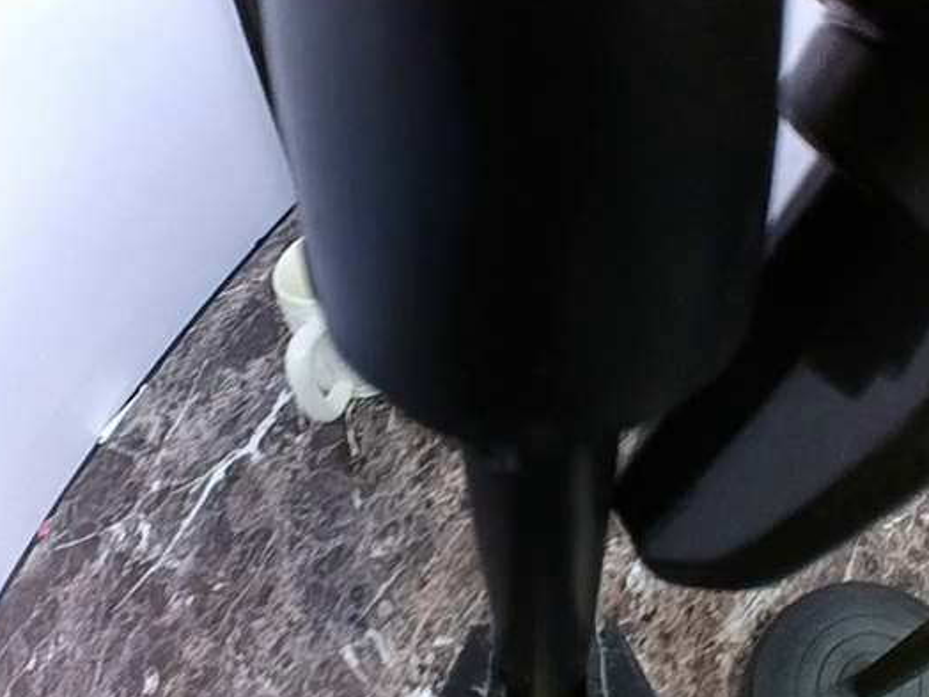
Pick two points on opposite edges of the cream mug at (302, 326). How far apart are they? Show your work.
True size ≈ 9.9 cm
Edges: (274, 270), (343, 409)
Size in the image = √((343 - 274)² + (409 - 270)²) = 155 px
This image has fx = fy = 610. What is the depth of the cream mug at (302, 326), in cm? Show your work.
Depth = focal length × true size / size in the image = 610 × 9.9 / 155 = 39.0 cm
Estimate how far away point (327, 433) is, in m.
0.38
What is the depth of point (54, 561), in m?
0.32
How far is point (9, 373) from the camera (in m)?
0.33
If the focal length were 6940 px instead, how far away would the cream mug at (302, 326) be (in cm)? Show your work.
Depth = focal length × true size / size in the image = 6940 × 9.9 / 155 = 443.3 cm
